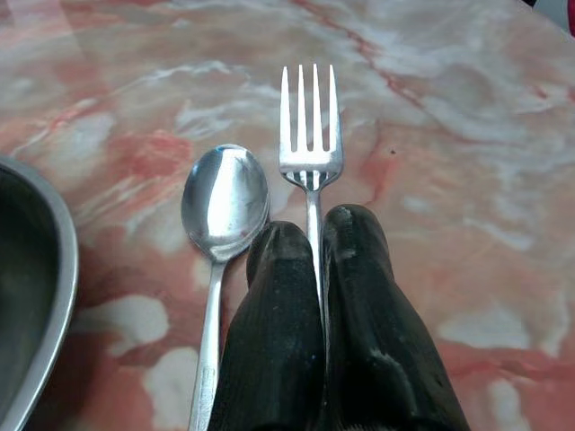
Which is farther out, the surface at (136, 49) or the surface at (554, 145)?
the surface at (136, 49)

What distance is the surface at (517, 188) from the camera at in centimeters?
roughly 19.3 cm

Ranking the surface at (360, 13) and the surface at (74, 410) by distance from the camera, which comes out farther?
the surface at (360, 13)

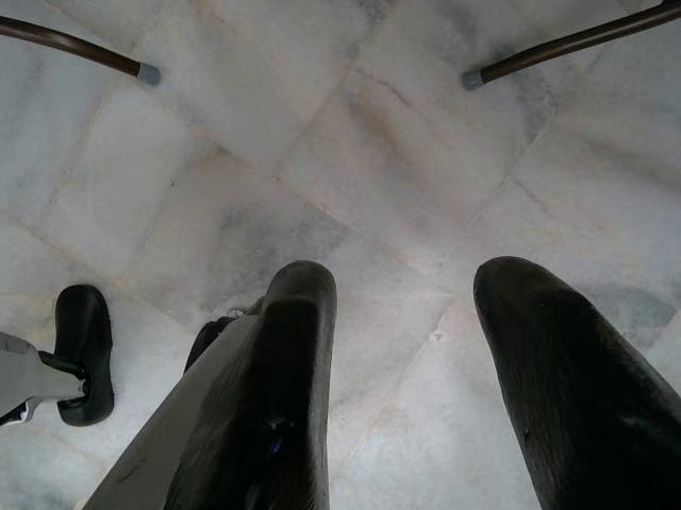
What distance is the surface at (421, 202) from the camera at in centimeters?
roughly 62.1 cm

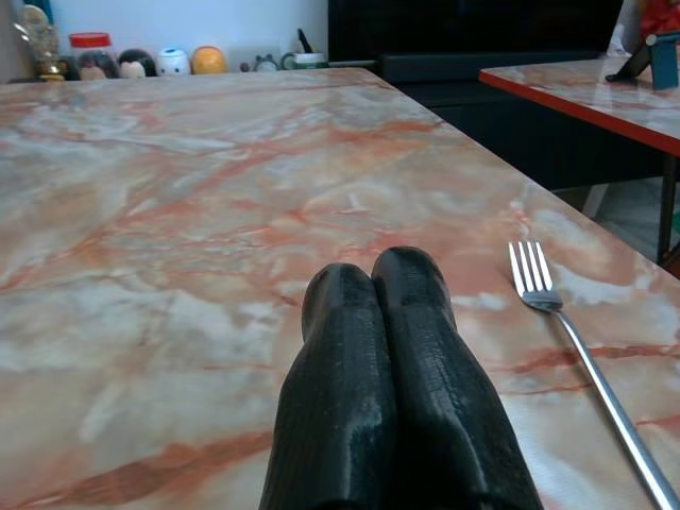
What distance is the surface at (64, 251) from the camera at in centimeters?
roughly 29.7 cm

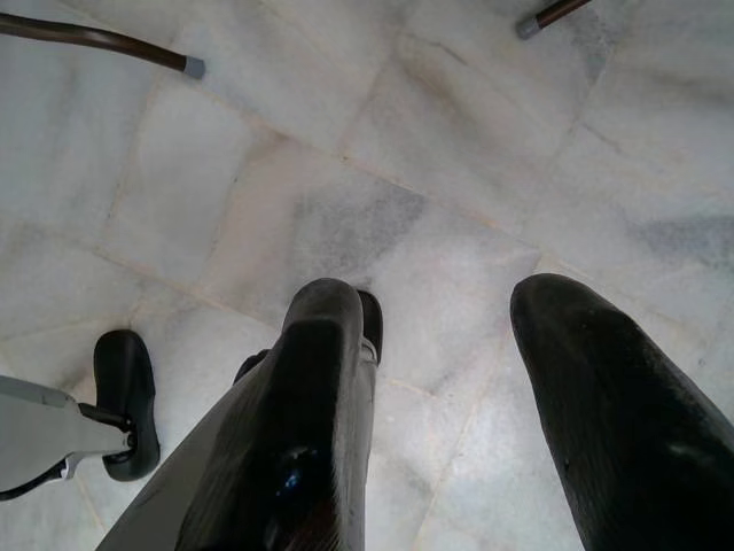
What distance is the surface at (344, 106) from the camera at in centimeters?
roughly 63.3 cm

